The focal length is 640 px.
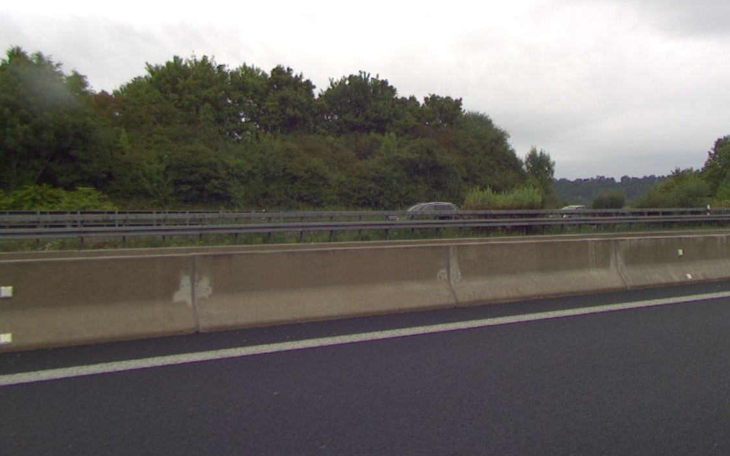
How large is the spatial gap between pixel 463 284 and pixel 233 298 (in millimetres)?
3278

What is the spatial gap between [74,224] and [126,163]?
23.5 meters

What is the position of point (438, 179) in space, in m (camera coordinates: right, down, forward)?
(6.24, -4.03, 54.62)

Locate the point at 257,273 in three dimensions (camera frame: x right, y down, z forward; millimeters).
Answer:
(-1234, 497, 7327)

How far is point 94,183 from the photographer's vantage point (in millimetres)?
42354

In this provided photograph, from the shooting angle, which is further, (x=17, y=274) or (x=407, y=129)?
(x=407, y=129)

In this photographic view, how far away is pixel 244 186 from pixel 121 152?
8.73m

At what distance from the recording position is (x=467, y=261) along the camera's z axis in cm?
900

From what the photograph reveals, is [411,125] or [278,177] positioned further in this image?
[411,125]

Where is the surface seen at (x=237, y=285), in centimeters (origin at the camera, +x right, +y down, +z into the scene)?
(-142, 62, 717)

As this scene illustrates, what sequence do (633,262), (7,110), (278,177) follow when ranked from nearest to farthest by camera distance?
(633,262) → (7,110) → (278,177)

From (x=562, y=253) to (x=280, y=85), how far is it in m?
47.1

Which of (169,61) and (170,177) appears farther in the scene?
(169,61)

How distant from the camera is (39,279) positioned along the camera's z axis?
6180 millimetres

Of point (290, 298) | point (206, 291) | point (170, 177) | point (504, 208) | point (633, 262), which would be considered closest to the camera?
point (206, 291)

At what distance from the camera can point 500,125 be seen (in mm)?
64775

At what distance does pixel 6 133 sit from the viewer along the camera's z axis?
35840 millimetres

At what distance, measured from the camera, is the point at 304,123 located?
5442 cm

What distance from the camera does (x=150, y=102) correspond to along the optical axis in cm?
4716

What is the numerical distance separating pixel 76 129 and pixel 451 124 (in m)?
37.5

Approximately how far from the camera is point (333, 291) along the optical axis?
779 cm

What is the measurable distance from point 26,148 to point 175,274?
37.2 metres

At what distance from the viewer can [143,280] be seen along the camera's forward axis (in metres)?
6.71
